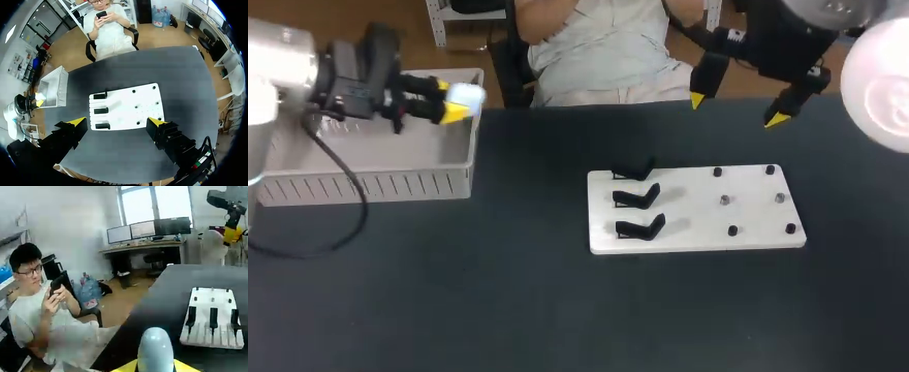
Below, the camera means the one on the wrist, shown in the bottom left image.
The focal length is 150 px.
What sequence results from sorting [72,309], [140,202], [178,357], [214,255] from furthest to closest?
1. [140,202]
2. [214,255]
3. [72,309]
4. [178,357]

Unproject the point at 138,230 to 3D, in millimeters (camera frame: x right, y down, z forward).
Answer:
(242, -954, 2702)

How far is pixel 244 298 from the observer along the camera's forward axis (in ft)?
1.210

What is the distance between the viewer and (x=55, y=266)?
1967 millimetres

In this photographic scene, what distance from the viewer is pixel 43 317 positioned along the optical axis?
0.624 metres

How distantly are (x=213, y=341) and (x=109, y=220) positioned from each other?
337.9cm

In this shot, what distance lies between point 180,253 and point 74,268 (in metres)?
1.754

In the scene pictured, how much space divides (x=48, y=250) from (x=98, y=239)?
1182 mm

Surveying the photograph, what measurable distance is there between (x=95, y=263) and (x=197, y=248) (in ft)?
6.496

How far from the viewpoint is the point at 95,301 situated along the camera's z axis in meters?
2.145

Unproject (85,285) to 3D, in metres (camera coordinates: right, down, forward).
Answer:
(-0.572, 0.085, 2.099)

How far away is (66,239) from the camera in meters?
2.270

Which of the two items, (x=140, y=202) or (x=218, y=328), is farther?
(x=140, y=202)

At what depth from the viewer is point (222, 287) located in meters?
0.483

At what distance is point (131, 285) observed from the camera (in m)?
2.555

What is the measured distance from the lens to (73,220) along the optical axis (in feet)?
7.829

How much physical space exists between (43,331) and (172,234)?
246.1 centimetres

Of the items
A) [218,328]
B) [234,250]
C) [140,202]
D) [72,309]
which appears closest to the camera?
[218,328]

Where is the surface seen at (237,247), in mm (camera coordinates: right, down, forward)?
(1881, -660, 1901)

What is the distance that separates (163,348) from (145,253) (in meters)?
2.883

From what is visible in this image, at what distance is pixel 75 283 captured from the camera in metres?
2.381

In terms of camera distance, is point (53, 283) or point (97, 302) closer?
point (53, 283)

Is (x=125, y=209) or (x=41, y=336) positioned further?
(x=125, y=209)
